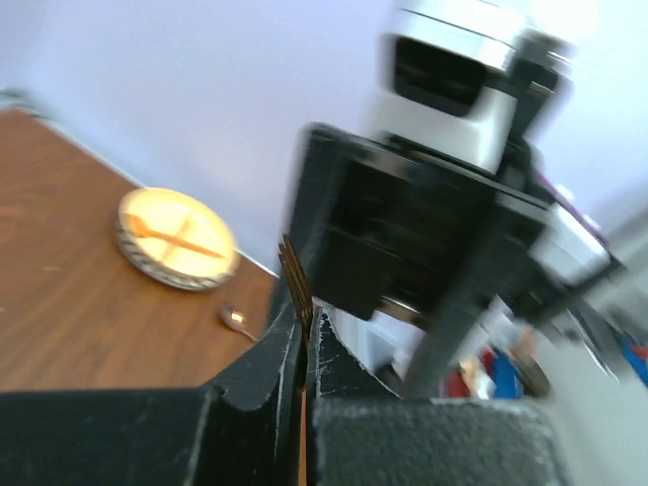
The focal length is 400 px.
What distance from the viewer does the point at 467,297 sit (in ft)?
0.536

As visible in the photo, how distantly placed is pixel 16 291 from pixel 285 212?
1.516ft

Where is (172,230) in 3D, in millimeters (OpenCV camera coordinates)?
(-270, -27, 674)

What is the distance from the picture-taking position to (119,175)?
0.707 meters

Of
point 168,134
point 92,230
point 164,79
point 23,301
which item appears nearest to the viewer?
point 23,301

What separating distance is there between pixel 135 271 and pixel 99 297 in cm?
7.4

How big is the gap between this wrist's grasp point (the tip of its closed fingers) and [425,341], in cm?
5.3

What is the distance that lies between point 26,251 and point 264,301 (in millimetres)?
372

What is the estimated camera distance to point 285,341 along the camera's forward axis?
0.102 metres

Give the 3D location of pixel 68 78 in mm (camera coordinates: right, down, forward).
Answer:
(-463, -296, 689)

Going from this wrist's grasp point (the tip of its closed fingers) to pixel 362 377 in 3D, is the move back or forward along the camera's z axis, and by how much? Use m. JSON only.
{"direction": "back", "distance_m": 0.068}

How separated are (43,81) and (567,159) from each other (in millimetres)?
949

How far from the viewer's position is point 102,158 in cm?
73.2

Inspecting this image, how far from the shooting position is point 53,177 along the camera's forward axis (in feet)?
1.974

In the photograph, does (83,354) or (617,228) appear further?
(617,228)

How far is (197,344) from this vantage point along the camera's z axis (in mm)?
574

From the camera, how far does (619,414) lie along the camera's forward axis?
113.0 centimetres

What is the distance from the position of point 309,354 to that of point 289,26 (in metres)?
0.659

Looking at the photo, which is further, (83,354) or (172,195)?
(172,195)

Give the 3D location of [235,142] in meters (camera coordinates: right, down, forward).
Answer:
(-0.178, -0.194, 0.735)

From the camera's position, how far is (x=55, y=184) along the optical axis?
0.595 m

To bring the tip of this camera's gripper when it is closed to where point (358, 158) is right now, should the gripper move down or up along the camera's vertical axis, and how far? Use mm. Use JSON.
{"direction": "up", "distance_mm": 62}

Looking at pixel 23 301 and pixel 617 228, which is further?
pixel 617 228

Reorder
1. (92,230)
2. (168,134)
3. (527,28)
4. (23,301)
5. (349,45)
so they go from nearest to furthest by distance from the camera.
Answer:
1. (527,28)
2. (23,301)
3. (92,230)
4. (349,45)
5. (168,134)

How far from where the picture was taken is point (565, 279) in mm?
422

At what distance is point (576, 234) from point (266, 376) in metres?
0.394

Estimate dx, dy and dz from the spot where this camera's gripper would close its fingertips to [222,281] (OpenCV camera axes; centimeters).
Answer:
(-18.4, 3.9, 55.1)
